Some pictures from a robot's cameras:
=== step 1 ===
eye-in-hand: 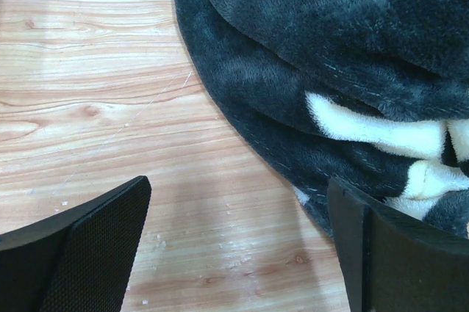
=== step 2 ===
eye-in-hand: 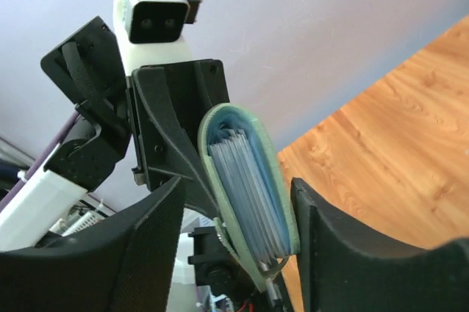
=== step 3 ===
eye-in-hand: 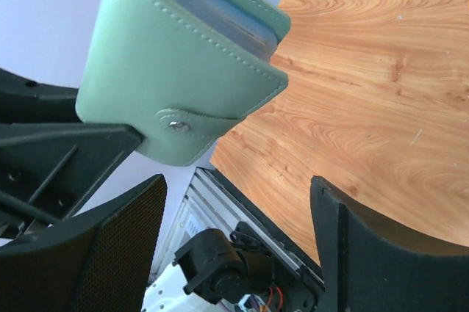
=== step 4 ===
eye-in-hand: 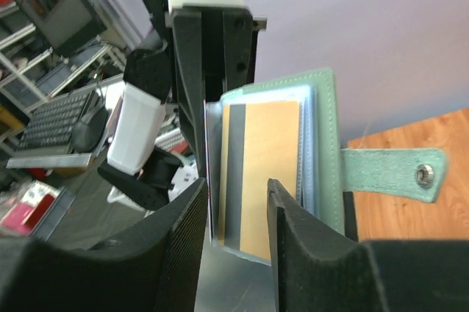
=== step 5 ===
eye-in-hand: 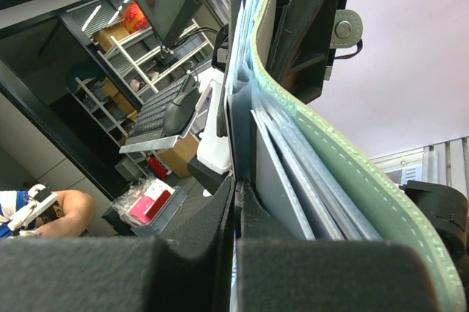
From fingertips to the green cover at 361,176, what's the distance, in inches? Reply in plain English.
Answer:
Distance from the fingertips to the green cover at 361,176: 2.9 inches.
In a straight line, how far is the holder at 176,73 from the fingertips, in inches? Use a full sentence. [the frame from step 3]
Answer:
The distance separating the holder at 176,73 from the fingertips is 2.3 inches.
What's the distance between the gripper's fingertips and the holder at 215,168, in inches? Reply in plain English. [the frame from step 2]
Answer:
Straight-line range from the fingertips to the holder at 215,168: 0.5 inches.
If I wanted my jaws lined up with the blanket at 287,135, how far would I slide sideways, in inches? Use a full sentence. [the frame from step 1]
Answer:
To be in line with the blanket at 287,135, the fingertips should slide 1.1 inches to the right.
